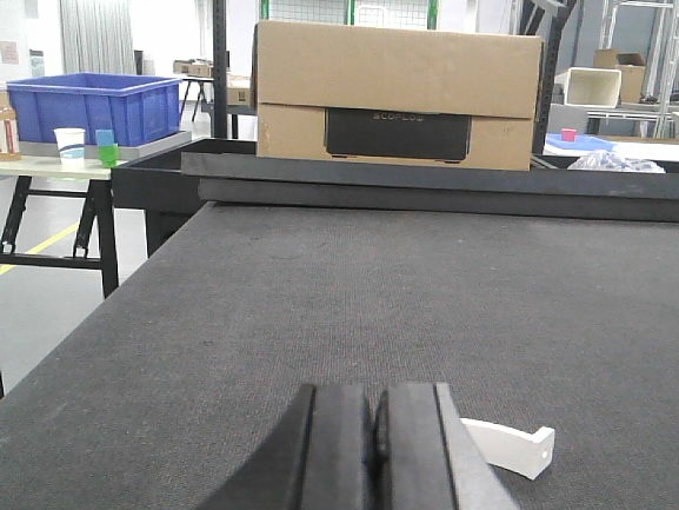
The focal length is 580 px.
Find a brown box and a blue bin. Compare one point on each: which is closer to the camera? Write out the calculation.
Brown box: pixel (374, 87), depth: about 95.6 cm
Blue bin: pixel (137, 106), depth: about 158.6 cm
Comparison: 95.6 < 158.6
Answer: brown box
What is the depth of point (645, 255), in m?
0.812
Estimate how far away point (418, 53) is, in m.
0.950
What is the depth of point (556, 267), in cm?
73.7
